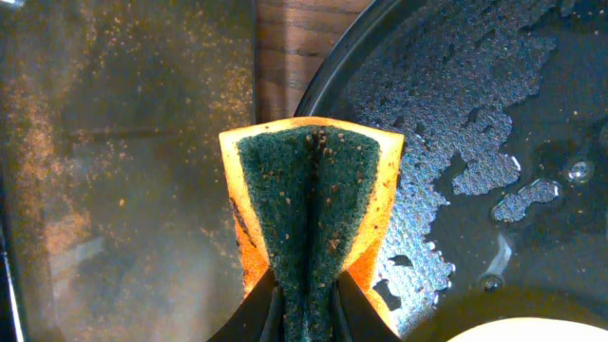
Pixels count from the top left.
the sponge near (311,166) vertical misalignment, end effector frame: up by 3.3 cm
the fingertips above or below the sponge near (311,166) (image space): below
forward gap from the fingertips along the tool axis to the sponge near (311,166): 1.2 cm
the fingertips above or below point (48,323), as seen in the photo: above
